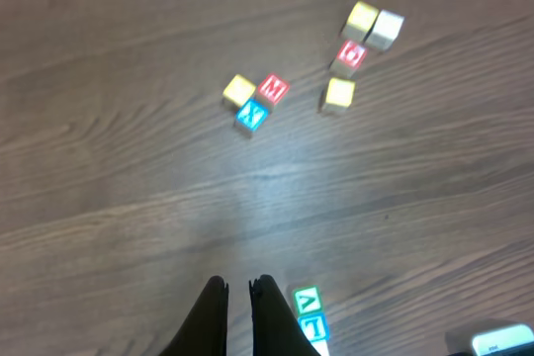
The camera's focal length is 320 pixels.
1. Tell me whether the green block @ <308, 301> needs to go down or up in the image to reach the blue block @ <252, 114>.
1: up
2: down
1
2. Does the green block @ <308, 301> come in narrower than 40 mm?
1: No
2: Yes
2
3. Is the width of the yellow block @ <239, 90> under 16 mm?
1: Yes
2: No
2
4. Is the blue block @ <252, 114> narrow enough for fingers limited to a 20 mm opening?
1: Yes
2: No
2
5. As seen in the frame, should the green block @ <308, 301> be carried up or down to reach the yellow block @ <239, 90>?
1: down
2: up
2
